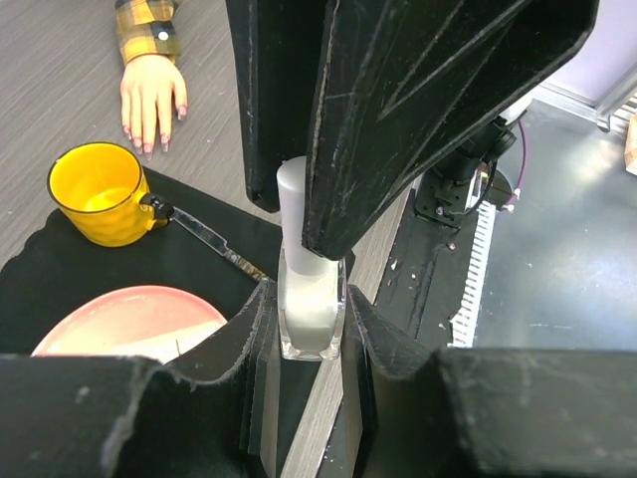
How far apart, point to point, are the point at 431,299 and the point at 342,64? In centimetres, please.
Approx. 45 cm.
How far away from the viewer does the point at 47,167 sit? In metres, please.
Approx. 0.48 m.
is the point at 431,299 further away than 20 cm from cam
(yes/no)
Yes.
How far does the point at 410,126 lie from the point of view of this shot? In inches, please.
Approx. 3 in.
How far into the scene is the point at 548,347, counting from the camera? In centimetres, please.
Approx. 48 cm.
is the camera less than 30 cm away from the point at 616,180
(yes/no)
No.
